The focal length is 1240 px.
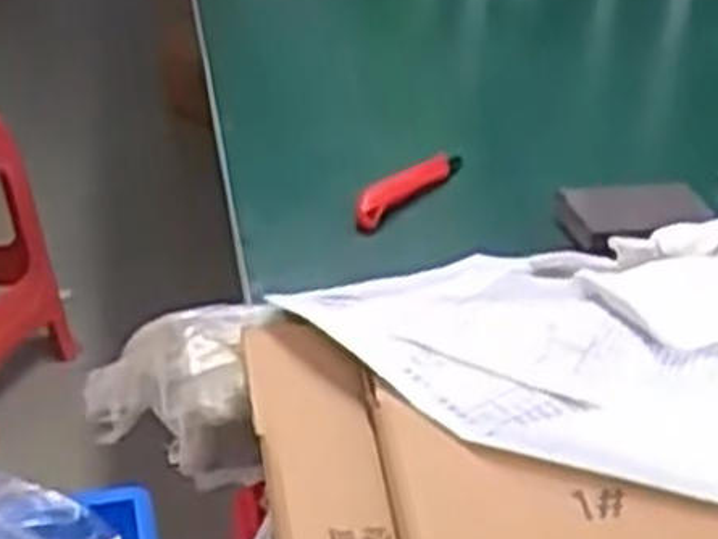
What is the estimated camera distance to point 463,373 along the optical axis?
582 millimetres

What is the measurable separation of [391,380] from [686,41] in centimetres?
135.9

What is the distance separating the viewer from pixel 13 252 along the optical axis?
2088mm

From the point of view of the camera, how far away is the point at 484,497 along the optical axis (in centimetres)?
51.5

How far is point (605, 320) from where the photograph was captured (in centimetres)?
63.3

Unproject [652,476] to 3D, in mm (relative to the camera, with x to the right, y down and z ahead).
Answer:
(124, 88, 517)

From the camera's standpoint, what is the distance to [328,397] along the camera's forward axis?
0.591 metres

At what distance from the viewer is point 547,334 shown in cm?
61.8

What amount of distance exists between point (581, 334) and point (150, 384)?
0.230m

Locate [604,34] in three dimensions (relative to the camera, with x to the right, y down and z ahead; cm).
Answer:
(37.3, -35.5, 191.1)

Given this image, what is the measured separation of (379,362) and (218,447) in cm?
10.1

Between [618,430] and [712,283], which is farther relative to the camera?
[712,283]

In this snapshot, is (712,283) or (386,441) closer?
(386,441)

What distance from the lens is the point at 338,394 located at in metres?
0.591

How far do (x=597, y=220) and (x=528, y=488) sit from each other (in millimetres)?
352

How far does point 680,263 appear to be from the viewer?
0.672 metres

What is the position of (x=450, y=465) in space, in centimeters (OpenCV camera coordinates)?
(4.0, 8.4, 53.1)

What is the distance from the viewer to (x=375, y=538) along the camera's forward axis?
50.8 centimetres

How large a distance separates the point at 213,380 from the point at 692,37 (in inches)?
52.63
